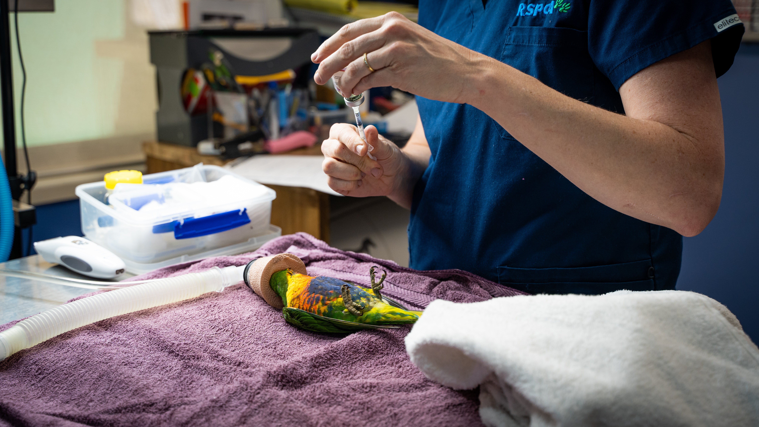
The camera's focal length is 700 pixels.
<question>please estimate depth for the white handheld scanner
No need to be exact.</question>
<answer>799 mm</answer>
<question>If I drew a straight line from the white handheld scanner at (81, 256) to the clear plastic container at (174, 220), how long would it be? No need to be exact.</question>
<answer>112 mm</answer>
